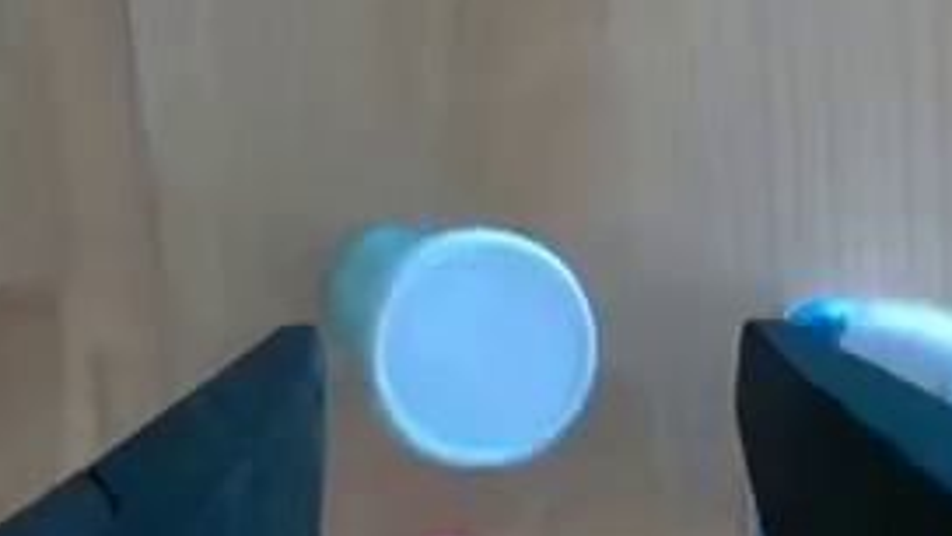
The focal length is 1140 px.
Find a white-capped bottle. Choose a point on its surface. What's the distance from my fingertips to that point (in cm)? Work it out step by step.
Where the fingertips would meet: pixel (549, 371), depth ≈ 10.9 cm
White-capped bottle: pixel (477, 345), depth ≈ 12.5 cm
Ahead = object depth - fingertip depth = 12.5 - 10.9 = 1.6 cm
Right of the fingertips ≈ -0.6 cm
Down from the fingertips ≈ 0.0 cm
Straight-line distance = sqrt(ahead^2 + right^2 + down^2) = sqrt(1.6^2 + (-0.6)^2 + 0.0^2) = 1.7 cm
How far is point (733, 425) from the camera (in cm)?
19.9
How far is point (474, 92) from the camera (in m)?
0.19
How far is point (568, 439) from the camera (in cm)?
19.3
